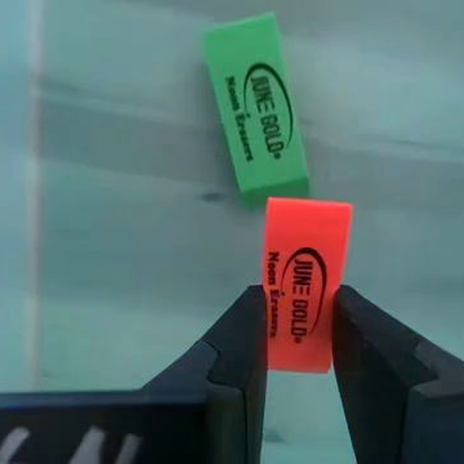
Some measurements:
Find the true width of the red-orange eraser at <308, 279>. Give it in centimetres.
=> Side to side, the width of the red-orange eraser at <308, 279> is about 1.8 centimetres.
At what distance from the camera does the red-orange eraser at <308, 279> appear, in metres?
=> In camera coordinates, the red-orange eraser at <308, 279> has a depth of 0.097 metres.
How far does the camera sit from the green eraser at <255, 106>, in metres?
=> Seen from the camera, the green eraser at <255, 106> lies at a depth of 0.111 metres.
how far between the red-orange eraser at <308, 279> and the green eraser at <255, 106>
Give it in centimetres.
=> The segment joining the red-orange eraser at <308, 279> and the green eraser at <255, 106> has a length of 4.8 centimetres.
